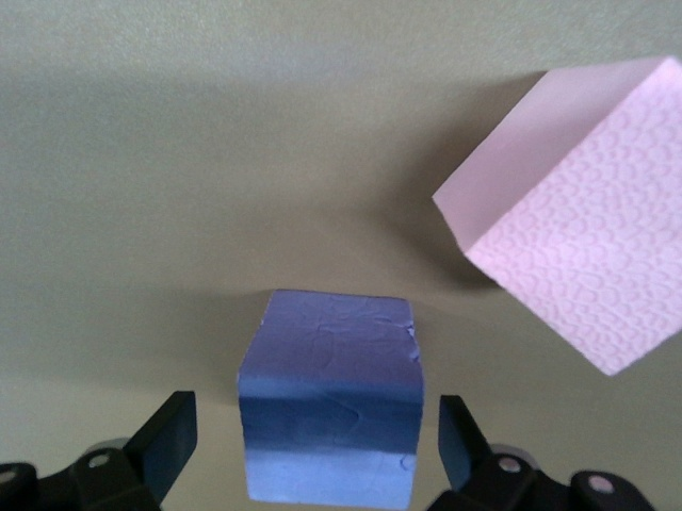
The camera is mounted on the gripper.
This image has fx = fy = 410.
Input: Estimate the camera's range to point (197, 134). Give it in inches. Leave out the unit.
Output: 6.2
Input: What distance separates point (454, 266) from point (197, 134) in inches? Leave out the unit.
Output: 4.6
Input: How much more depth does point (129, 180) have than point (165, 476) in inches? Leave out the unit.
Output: 1.6
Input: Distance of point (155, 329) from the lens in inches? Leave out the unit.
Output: 7.7
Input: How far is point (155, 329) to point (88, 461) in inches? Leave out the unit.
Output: 3.9
